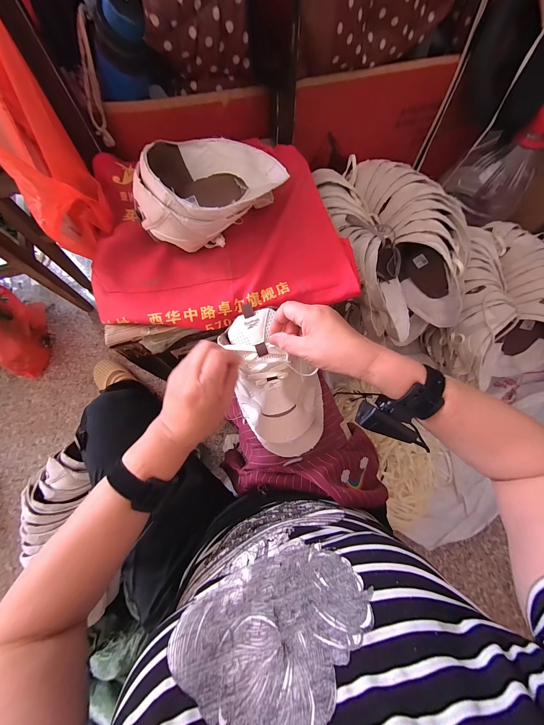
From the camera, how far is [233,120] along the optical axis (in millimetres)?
486

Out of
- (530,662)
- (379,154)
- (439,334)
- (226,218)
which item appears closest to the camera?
(530,662)

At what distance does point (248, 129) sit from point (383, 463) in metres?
0.820

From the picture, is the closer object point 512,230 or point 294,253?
point 294,253

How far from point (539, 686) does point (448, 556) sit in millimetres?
795

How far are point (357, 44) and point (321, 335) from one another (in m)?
0.556

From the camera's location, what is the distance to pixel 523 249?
2.215 feet

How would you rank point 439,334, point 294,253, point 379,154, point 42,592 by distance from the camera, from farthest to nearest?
point 439,334
point 379,154
point 294,253
point 42,592

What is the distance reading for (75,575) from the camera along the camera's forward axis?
0.236m

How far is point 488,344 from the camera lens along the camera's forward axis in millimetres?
611

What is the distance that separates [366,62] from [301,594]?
0.811 meters

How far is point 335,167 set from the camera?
24.52 inches

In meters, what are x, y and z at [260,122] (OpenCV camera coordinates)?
(-0.022, -0.461, 0.487)

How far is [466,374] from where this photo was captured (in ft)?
2.269

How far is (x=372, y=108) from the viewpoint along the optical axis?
556 millimetres

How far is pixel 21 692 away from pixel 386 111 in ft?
3.260

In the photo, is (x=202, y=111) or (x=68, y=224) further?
(x=202, y=111)

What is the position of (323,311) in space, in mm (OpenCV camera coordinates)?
(60, -59, 294)

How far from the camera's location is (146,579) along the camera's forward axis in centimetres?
34.9

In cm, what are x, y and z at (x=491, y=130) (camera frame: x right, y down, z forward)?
(51.9, -54.9, 60.0)

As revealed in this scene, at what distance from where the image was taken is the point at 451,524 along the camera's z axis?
695 mm

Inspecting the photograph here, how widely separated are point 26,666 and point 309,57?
82.9 centimetres

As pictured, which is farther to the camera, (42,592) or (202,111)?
(202,111)
